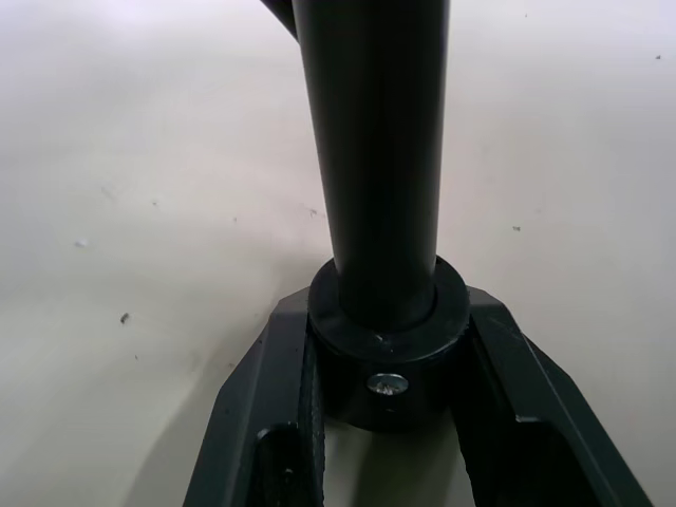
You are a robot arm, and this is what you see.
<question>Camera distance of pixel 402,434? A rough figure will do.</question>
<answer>About 8 cm.</answer>
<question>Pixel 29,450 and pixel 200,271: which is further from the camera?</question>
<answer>Pixel 200,271.</answer>
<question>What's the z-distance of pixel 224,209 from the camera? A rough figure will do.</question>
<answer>About 13 cm.</answer>
